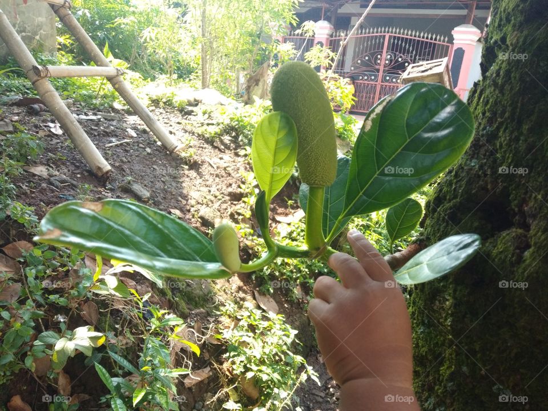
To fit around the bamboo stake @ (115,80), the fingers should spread 0.07m.
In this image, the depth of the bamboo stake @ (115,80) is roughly 3.68m.
